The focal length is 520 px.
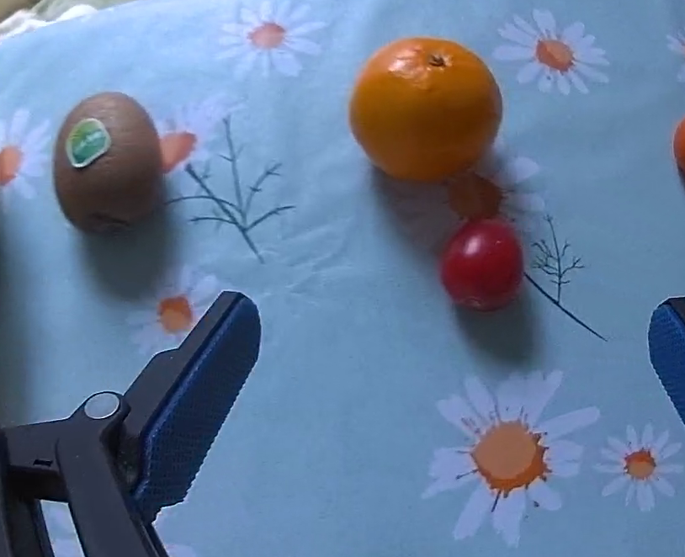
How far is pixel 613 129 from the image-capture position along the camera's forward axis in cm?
21.1

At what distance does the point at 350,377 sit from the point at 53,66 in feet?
0.732

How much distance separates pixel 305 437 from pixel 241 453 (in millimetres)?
24

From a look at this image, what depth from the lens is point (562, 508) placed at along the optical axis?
6.45 inches

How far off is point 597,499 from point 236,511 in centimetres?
12.8

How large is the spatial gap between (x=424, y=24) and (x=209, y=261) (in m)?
0.155

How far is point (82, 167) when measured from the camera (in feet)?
0.576

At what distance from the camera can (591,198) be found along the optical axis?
0.201m

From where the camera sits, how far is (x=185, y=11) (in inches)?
9.65

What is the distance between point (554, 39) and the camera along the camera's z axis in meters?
0.230

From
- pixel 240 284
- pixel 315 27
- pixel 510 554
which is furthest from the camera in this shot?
pixel 315 27

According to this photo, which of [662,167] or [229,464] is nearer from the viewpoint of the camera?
[229,464]

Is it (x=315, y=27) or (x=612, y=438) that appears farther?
(x=315, y=27)

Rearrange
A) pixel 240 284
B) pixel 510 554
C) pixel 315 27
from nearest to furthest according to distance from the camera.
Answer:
1. pixel 510 554
2. pixel 240 284
3. pixel 315 27

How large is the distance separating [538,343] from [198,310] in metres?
0.128

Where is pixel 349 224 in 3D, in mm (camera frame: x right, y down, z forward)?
(3, -21, 203)

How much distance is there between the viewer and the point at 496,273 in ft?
0.562

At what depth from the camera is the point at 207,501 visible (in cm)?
17.2

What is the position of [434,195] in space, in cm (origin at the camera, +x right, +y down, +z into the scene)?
(3.7, -3.3, 20.5)

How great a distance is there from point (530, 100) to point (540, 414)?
0.464 ft

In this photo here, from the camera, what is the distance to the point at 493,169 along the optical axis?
208mm

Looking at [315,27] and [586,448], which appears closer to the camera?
[586,448]

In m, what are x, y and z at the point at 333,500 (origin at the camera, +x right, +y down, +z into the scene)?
(-0.007, 0.078, 0.171)
